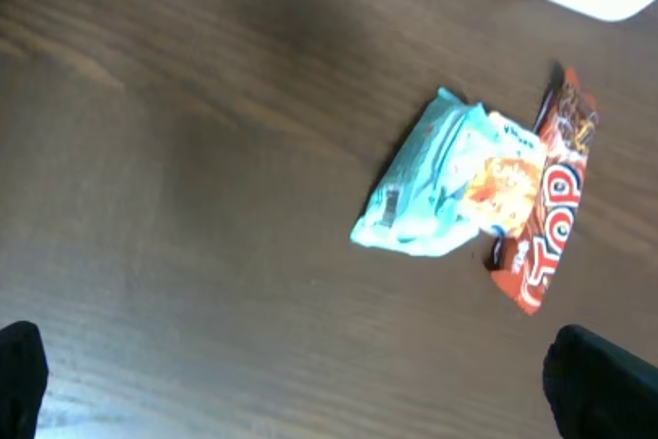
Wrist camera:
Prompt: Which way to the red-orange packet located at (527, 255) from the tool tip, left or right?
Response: Right.

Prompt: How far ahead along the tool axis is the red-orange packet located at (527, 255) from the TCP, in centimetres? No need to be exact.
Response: 22 centimetres.

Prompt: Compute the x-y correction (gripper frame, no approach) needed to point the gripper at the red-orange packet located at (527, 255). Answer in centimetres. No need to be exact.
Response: Right by 16 centimetres and down by 14 centimetres.

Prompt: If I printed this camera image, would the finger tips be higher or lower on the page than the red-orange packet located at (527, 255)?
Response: Lower.

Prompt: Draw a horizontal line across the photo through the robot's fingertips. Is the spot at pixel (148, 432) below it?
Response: Yes.

